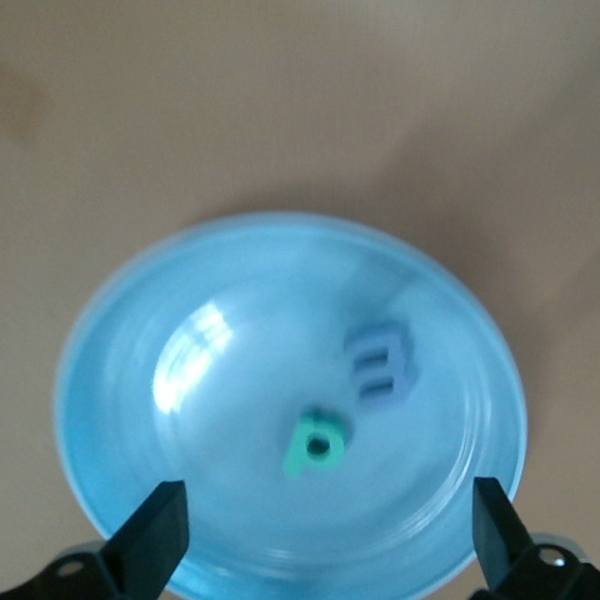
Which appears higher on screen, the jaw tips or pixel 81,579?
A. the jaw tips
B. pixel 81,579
A
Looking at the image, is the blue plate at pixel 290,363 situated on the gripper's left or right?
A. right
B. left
B
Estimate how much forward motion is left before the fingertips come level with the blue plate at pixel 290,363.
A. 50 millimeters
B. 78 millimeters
A
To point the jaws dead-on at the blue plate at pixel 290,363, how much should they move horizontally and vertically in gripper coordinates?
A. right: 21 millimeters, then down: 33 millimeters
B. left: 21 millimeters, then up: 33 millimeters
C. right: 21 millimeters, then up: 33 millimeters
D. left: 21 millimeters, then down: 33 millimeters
B
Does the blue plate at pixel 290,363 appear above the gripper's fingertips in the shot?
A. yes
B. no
A
